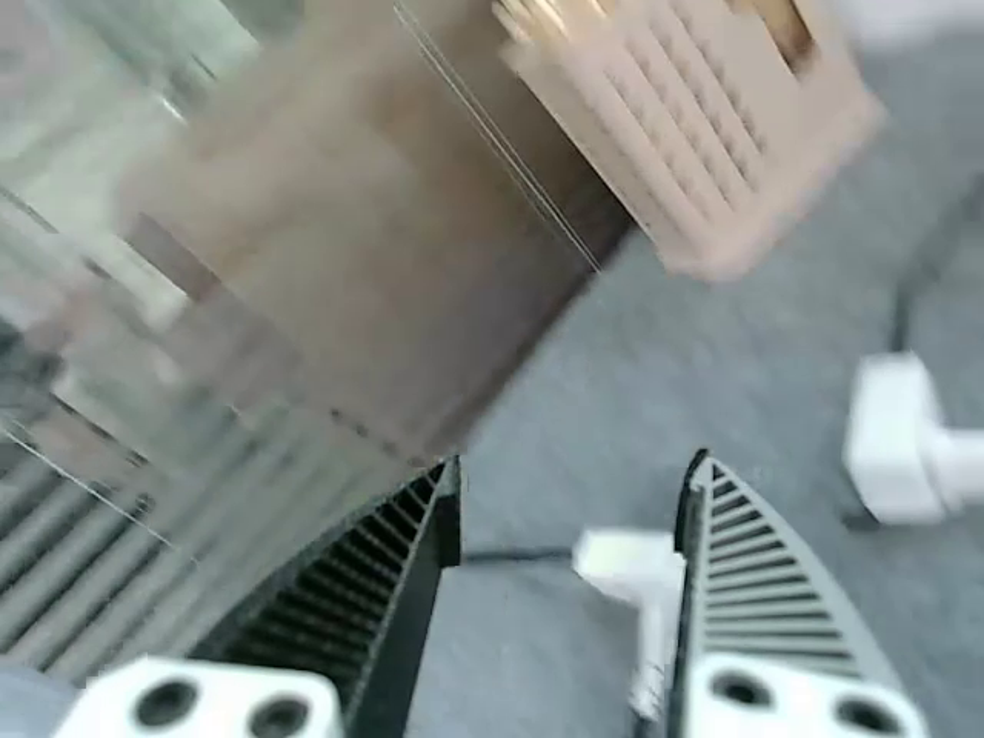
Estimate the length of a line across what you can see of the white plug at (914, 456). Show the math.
Physical span ≈ 5.3 cm
Opposite edges: (914, 355), (914, 521)
Span in pixels = 521 - 355 = 166 px
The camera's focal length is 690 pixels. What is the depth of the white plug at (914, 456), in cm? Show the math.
Distance from the camera = focal length × physical span / span in pixels = 690 × 5.3 / 166 = 22.0 cm
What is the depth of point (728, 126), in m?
0.35
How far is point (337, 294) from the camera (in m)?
0.58
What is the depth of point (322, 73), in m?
0.54
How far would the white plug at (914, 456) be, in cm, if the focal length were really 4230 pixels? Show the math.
Distance from the camera = focal length × physical span / span in pixels = 4230 × 5.3 / 166 = 135.1 cm
